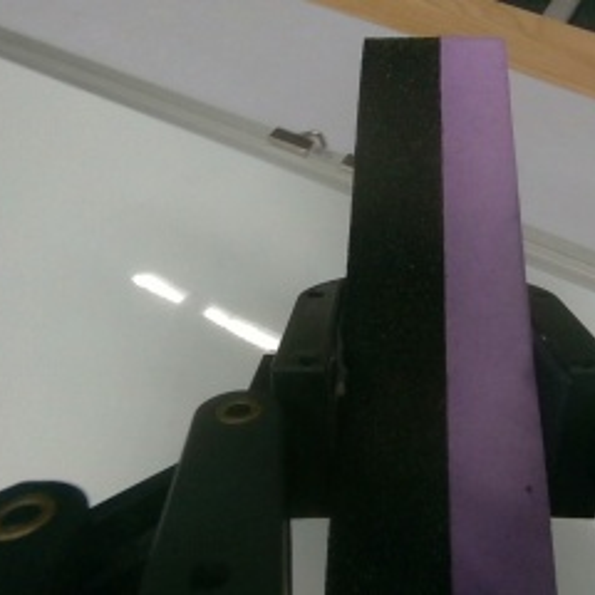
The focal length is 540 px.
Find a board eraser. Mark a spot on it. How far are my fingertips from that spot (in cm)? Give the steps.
Where the fingertips would meet: at (411, 328), depth ≈ 11.2 cm
Board eraser: at (440, 529), depth ≈ 7.2 cm
Ahead = object depth - fingertip depth = 7.2 - 11.2 = -4.0 cm
Right of the fingertips ≈ 0.1 cm
Down from the fingertips ≈ 2.4 cm
Total distance = sqrt(ahead^2 + right^2 + down^2) = sqrt((-4.0)^2 + 0.1^2 + 2.4^2) = 4.7 cm
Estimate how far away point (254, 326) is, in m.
0.183
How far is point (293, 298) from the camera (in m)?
0.189
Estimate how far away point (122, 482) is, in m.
0.154
